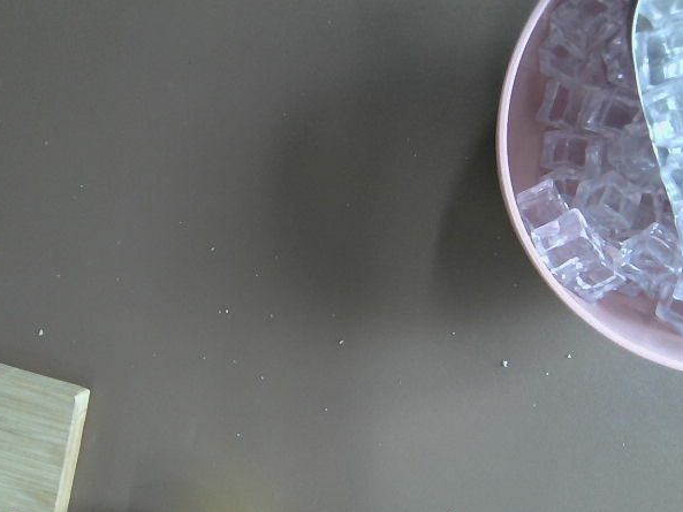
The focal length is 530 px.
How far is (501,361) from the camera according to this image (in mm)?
324

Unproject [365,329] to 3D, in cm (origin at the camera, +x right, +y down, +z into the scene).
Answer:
(1.5, 4.5, 32.9)

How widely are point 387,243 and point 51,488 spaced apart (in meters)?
0.260

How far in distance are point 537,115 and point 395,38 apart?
0.311ft

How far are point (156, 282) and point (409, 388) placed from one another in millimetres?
172

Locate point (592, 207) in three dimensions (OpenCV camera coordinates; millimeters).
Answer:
(121, -23, 258)

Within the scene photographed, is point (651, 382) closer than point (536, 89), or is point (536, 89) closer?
point (536, 89)

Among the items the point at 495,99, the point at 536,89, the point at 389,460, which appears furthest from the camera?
the point at 389,460

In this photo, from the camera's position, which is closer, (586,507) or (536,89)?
(536,89)

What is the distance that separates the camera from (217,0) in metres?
0.321

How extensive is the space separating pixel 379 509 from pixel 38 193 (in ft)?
0.965

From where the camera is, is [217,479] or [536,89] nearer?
[536,89]

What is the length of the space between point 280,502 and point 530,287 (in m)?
0.206

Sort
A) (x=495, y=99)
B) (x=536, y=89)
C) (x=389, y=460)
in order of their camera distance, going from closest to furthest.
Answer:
(x=536, y=89), (x=495, y=99), (x=389, y=460)

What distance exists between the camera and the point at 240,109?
0.325 m

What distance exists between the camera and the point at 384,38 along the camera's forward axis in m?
0.315

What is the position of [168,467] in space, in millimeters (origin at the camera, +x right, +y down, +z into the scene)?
(-111, 136, 344)

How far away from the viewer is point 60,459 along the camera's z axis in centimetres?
33.1

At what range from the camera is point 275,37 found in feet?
1.050

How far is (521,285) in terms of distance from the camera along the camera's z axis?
0.320m

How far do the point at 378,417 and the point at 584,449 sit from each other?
0.411 feet

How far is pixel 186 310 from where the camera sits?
1.102ft

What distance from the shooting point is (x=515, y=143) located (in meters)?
0.266
